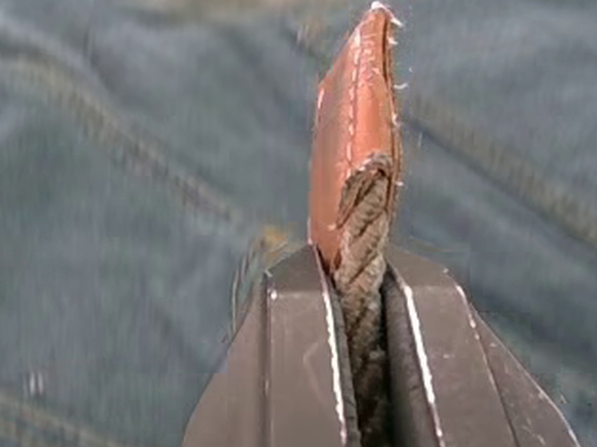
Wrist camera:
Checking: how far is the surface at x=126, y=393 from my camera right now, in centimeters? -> around 20.5 cm
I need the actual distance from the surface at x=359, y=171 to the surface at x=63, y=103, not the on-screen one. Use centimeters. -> around 20.8 cm
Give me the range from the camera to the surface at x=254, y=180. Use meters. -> around 0.248 m
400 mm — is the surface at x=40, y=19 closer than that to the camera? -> yep
